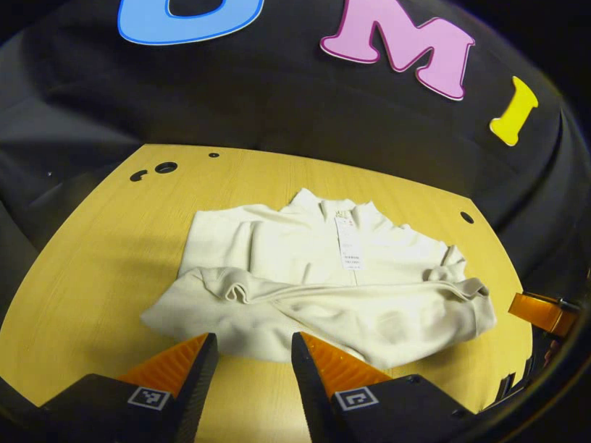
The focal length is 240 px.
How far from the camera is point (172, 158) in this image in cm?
51.1

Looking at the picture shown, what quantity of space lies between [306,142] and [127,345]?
0.565 meters

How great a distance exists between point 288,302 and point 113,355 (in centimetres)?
23.5

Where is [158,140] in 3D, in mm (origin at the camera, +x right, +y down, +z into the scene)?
(-340, -249, 490)

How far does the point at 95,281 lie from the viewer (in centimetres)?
22.6

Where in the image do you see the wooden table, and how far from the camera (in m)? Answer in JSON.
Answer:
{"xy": [111, 258], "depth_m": 0.264}

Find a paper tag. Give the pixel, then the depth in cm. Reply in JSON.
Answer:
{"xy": [348, 243], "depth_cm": 38.0}

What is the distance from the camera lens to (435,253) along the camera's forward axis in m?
0.407

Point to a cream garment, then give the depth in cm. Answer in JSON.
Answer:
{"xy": [327, 288], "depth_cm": 29.7}

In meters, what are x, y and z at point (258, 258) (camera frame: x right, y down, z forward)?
(-0.051, 0.057, 0.313)

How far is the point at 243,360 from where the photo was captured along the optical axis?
8.08 inches

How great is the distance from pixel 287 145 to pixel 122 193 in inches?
15.78

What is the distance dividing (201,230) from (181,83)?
357mm

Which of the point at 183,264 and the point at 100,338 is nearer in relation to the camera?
the point at 100,338

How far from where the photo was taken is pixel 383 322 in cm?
26.2

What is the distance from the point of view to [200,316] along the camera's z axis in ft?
0.750

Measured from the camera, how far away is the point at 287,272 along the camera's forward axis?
310 millimetres

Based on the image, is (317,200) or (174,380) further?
(317,200)

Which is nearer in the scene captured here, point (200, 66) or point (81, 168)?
point (200, 66)

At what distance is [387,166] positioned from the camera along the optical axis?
23.70 inches
